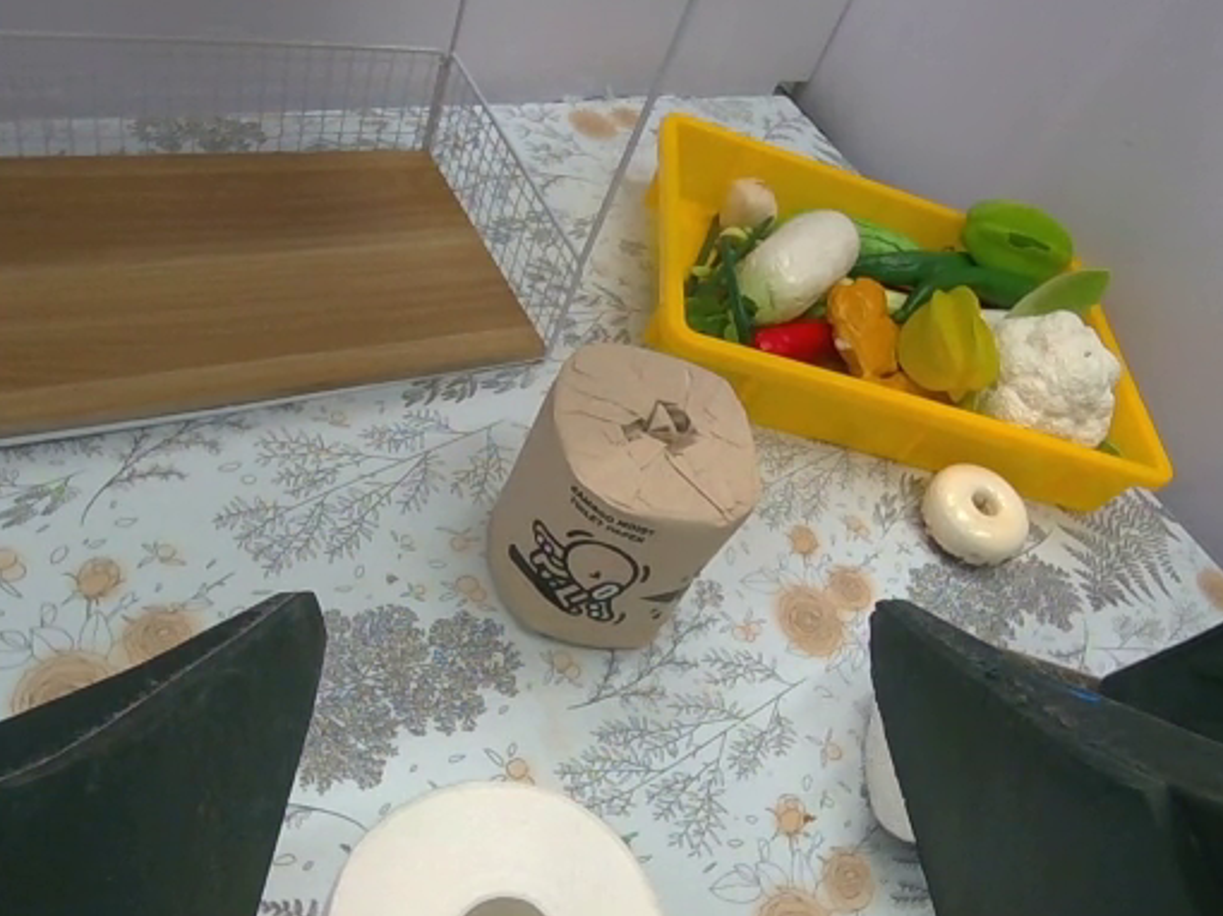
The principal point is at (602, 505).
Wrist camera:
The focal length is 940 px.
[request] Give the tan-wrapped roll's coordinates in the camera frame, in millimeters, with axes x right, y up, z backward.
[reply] (13, 9, -394)
